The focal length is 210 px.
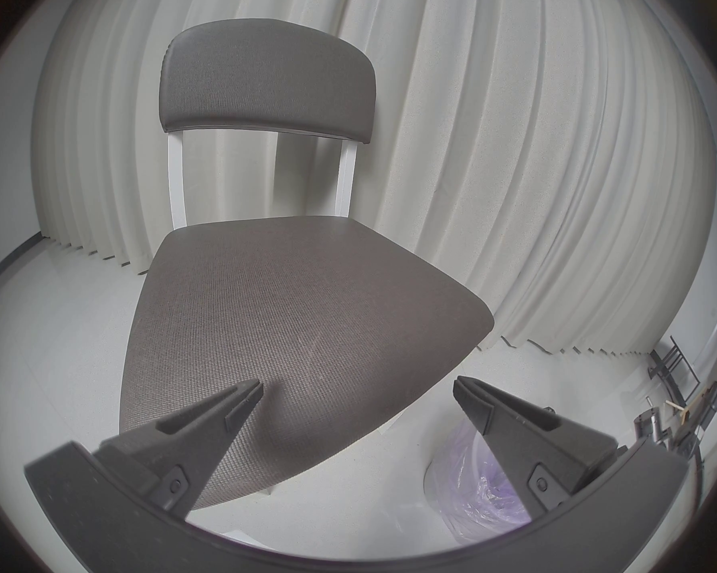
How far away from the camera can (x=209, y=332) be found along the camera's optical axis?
127 millimetres

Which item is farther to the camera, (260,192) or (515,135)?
(260,192)

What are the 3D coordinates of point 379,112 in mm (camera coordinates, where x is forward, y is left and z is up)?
(408, -55, 425)

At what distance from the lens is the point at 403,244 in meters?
0.584

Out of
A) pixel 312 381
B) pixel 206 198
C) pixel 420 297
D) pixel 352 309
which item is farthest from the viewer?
pixel 206 198

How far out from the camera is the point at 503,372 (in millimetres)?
702

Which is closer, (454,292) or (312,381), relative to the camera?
(312,381)

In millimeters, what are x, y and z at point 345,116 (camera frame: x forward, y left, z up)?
(327, 22, 330)

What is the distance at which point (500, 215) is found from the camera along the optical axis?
0.519 meters

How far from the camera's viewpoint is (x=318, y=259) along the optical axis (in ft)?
0.818

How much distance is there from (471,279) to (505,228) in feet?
0.664

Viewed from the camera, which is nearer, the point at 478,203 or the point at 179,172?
the point at 179,172

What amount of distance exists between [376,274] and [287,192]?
1.388 feet

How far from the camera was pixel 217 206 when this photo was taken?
0.559m

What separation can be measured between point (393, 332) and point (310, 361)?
0.238ft

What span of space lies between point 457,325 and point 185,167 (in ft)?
2.728

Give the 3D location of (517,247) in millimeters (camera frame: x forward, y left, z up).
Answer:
(550, -503, 118)

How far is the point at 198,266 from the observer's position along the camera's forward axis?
19.0cm

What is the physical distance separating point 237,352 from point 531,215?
75.4 centimetres

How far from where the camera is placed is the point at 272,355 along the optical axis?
12.7 centimetres

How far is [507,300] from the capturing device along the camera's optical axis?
633mm

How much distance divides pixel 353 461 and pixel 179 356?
1.563ft

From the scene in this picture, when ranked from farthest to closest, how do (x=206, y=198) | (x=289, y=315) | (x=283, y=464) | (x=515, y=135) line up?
(x=206, y=198), (x=515, y=135), (x=289, y=315), (x=283, y=464)
